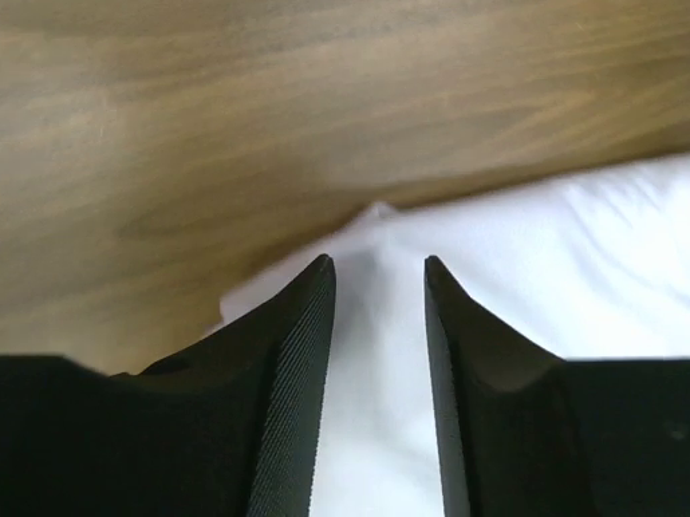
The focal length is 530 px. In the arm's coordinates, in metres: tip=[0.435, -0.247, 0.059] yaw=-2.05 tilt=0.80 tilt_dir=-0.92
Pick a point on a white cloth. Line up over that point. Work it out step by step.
White cloth: pixel (641, 259)
Spot straight below the gripper: (345, 244)
Gap right in the picture: about 0.117 m
Gap up in the picture: about -0.016 m
Picture right, in the arm's axes = (cos(yaw), sin(yaw)) = (cos(-2.05), sin(-2.05)) = (-0.461, -0.887)
Picture up, in the arm's axes = (-sin(yaw), cos(yaw)) = (0.887, -0.461)
Move = gap right * picture right + gap up * picture up = 0.117 * (-0.461, -0.887) + (-0.016) * (0.887, -0.461) = (-0.068, -0.096) m
Target = tip + move = (0.435, -0.247) + (-0.068, -0.096) = (0.367, -0.343) m
Distance to move = sqrt((-0.068)^2 + (-0.096)^2) = 0.118 m
Lined up to begin with (within 0.02 m)? 0.118 >= 0.02, so no
